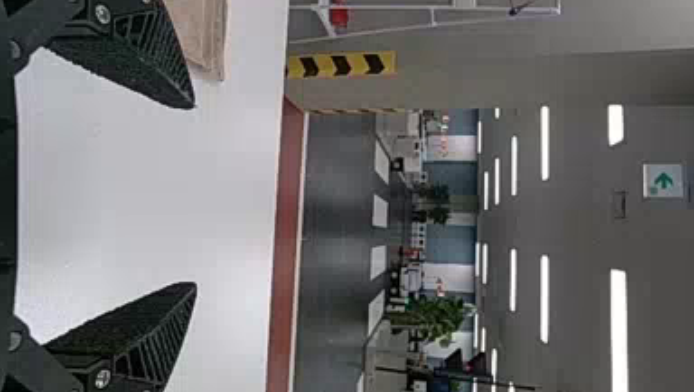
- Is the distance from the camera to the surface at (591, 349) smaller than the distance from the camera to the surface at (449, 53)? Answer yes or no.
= No.
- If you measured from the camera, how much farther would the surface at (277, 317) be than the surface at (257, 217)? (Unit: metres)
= 2.22
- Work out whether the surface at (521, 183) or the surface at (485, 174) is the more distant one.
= surface at (485, 174)
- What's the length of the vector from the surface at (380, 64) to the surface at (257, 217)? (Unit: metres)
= 1.82
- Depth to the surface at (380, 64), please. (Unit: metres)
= 2.17
